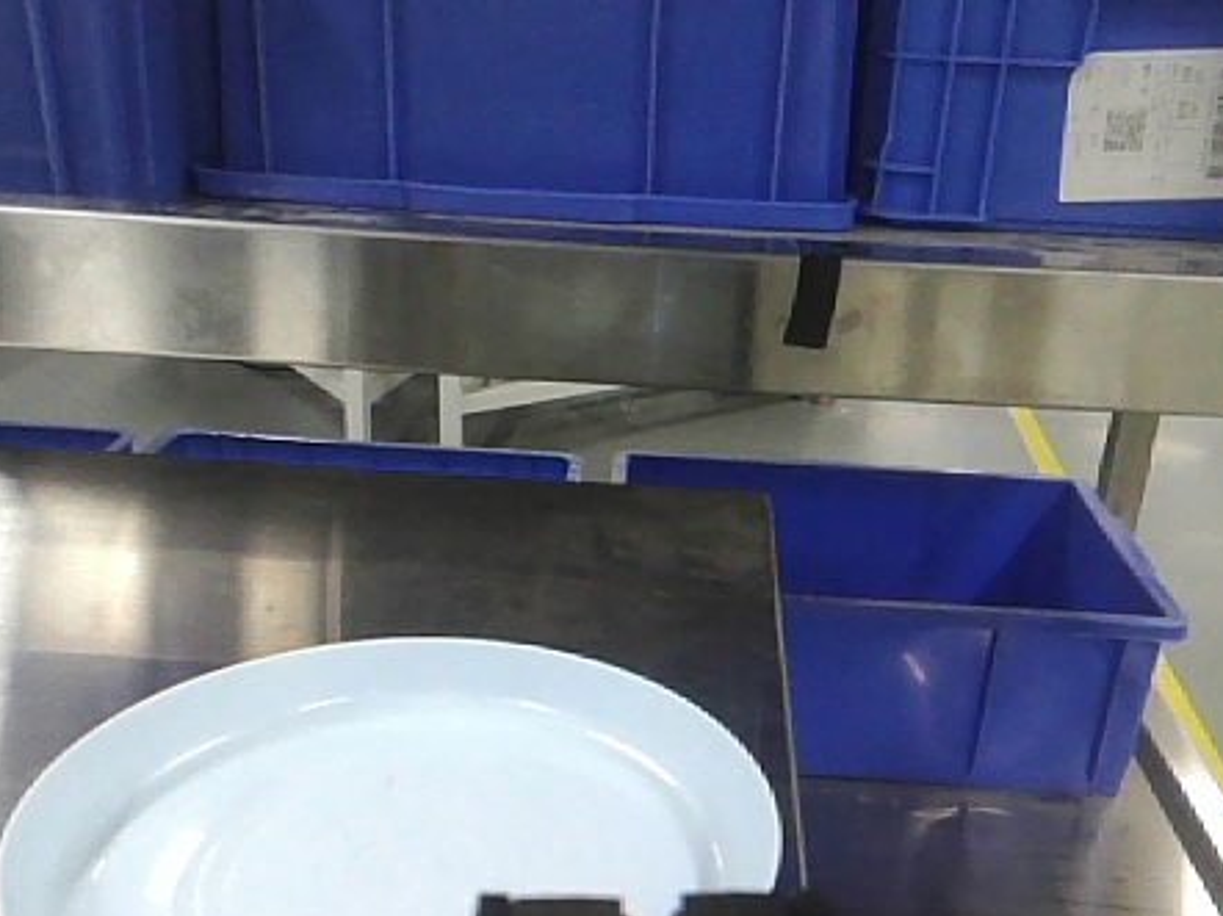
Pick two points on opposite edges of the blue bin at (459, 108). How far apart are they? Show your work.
True size ≈ 33.6 cm
Opposite edges: (226, 106), (849, 114)
Size in pixels = √((849 - 226)² + (114 - 106)²) = 623 px
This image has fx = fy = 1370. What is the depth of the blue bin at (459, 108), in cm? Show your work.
Distance = focal length × true size / size in pixels = 1370 × 33.6 / 623 = 73.9 cm
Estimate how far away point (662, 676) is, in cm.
45.8
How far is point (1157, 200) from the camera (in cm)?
74.5
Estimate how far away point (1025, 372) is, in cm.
58.2
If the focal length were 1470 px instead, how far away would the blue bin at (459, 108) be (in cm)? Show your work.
Distance = focal length × true size / size in pixels = 1470 × 33.6 / 623 = 79.3 cm
